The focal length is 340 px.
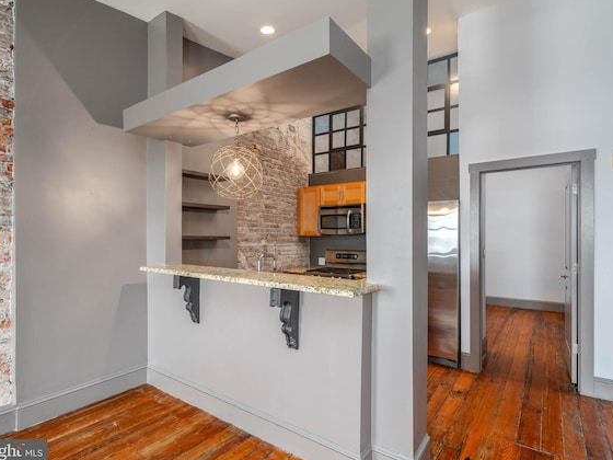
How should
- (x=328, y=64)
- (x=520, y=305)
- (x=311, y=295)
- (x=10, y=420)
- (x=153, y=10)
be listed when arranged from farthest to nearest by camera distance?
(x=520, y=305)
(x=153, y=10)
(x=10, y=420)
(x=311, y=295)
(x=328, y=64)

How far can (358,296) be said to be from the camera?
5.85ft

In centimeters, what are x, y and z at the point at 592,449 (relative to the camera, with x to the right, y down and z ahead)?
(180, 138, 205)

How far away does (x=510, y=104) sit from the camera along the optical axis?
3129mm

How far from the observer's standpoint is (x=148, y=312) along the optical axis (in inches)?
126

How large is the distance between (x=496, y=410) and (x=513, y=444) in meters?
0.47

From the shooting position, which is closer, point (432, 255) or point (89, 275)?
point (89, 275)

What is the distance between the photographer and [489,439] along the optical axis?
2.19 meters

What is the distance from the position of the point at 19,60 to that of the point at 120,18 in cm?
96

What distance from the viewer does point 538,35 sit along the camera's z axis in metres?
2.99

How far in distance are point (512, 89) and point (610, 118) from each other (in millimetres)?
820

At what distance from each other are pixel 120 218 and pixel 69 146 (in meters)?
0.67

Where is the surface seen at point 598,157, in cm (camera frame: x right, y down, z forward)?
(241, -60, 269)

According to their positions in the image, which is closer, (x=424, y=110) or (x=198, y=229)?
(x=424, y=110)

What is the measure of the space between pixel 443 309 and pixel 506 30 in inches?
111

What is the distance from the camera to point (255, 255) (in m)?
4.38

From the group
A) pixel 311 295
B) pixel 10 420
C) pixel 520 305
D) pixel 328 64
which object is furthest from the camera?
pixel 520 305

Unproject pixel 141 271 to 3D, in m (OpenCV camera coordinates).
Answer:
(-1.49, 0.37, 3.16)

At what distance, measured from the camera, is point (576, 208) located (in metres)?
2.91

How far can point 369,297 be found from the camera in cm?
186

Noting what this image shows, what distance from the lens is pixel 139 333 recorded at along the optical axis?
124 inches

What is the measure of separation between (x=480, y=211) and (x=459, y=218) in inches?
8.1

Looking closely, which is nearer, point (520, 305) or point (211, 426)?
point (211, 426)
